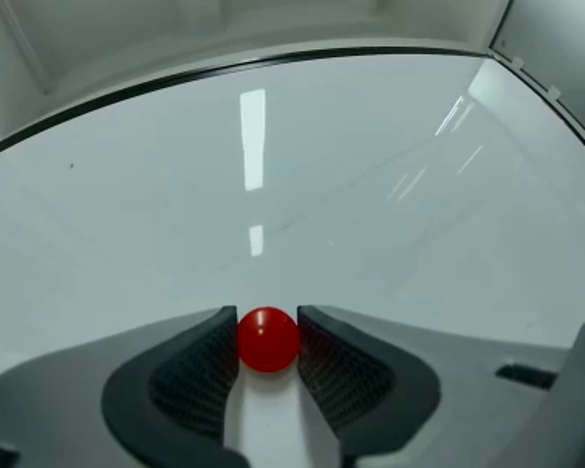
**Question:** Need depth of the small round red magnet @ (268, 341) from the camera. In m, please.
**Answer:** About 0.10 metres from the camera.

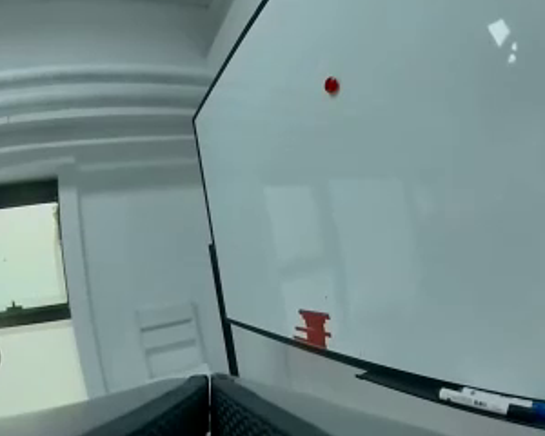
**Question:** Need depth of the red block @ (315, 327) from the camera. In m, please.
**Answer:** About 0.63 metres from the camera.

